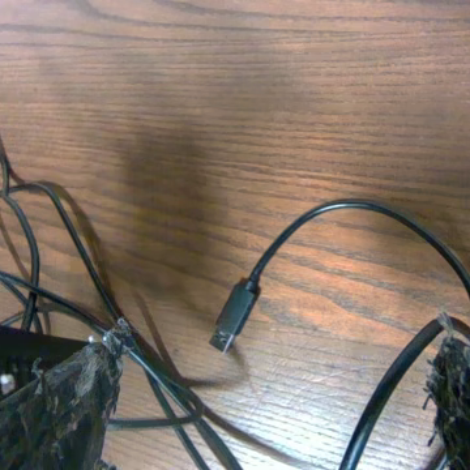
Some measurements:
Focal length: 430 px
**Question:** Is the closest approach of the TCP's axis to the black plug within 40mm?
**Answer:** No

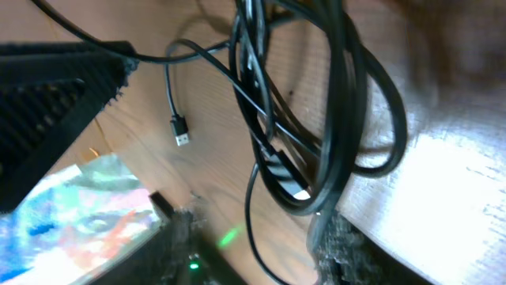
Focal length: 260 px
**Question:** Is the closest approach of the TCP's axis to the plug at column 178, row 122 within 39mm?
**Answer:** No

